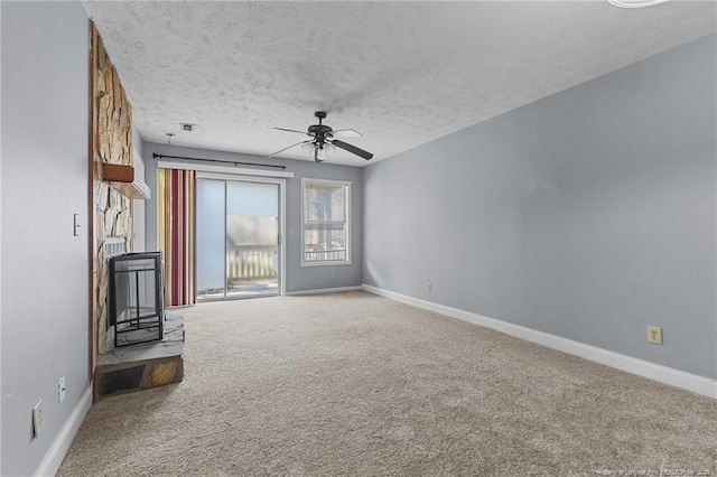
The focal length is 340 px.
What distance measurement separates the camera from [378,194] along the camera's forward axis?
613cm

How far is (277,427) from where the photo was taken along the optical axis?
1930 millimetres

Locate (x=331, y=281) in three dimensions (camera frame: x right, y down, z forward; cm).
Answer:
(-51, 81, 634)

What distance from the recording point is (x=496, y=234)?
3895 millimetres

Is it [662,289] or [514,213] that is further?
[514,213]

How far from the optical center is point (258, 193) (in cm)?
585

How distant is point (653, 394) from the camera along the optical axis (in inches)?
91.1

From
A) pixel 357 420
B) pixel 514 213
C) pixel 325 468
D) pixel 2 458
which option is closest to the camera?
pixel 2 458

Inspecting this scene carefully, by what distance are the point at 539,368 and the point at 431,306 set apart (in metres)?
2.12

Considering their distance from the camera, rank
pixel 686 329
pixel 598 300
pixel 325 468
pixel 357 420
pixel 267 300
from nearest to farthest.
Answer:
1. pixel 325 468
2. pixel 357 420
3. pixel 686 329
4. pixel 598 300
5. pixel 267 300

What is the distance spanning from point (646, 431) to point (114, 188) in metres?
4.07

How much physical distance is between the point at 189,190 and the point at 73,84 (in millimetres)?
3421

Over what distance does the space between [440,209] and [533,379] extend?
2613mm

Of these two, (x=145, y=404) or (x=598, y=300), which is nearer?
(x=145, y=404)

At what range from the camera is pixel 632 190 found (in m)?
2.70

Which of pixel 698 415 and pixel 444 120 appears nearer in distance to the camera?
pixel 698 415

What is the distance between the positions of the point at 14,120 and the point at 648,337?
3.94 meters

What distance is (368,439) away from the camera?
1.81m

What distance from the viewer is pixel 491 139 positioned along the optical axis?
394 centimetres

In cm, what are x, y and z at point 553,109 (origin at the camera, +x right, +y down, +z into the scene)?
(188, -124, 326)

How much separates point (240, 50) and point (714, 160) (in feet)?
11.1

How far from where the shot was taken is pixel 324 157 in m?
3.80

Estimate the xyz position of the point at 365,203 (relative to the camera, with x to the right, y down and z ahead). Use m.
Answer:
(0.14, -0.68, 6.50)
